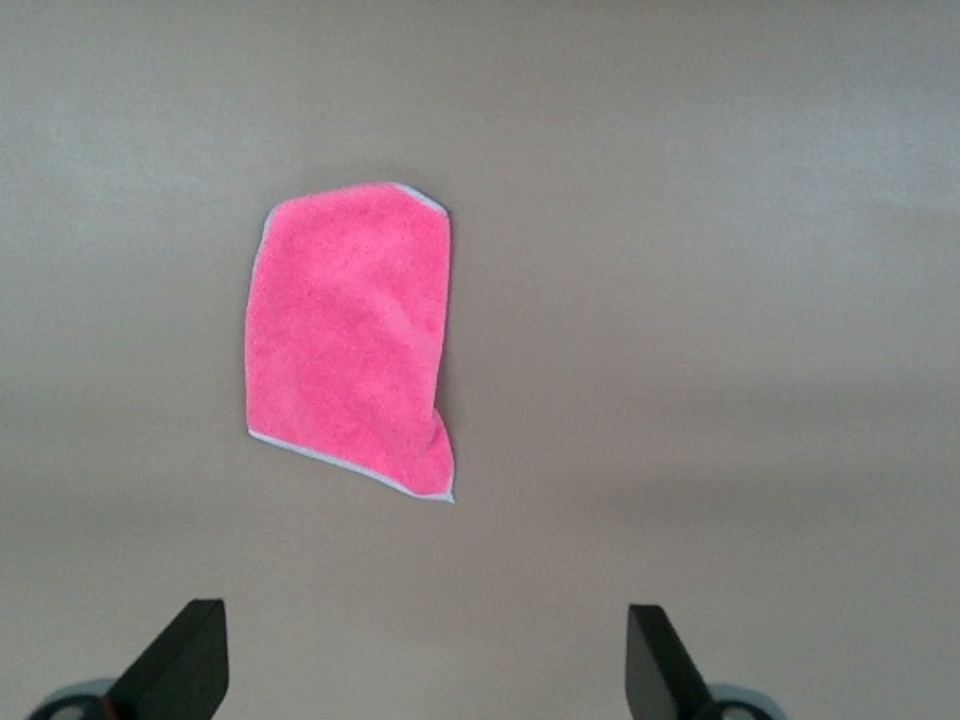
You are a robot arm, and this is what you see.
- What's the spacing between the jaw tips and the towel at pixel (349,342) in m? Leave out the unit.
= 0.418
